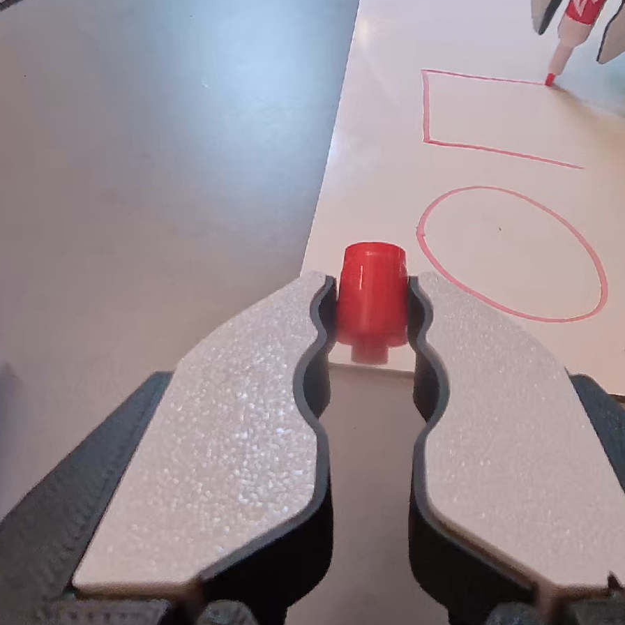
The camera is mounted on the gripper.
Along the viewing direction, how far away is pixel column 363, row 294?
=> Around 13.1 cm.
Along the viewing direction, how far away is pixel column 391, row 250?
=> Around 13.5 cm.
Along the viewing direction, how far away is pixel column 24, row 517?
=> Around 7.4 cm.
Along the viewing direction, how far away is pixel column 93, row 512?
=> Around 7.5 cm.
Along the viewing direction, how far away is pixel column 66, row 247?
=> Around 25.5 cm.
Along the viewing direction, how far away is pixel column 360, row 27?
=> Around 34.6 cm.
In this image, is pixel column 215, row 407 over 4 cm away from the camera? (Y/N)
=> Y.
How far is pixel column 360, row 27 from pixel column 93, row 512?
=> My estimate is 34.3 cm.
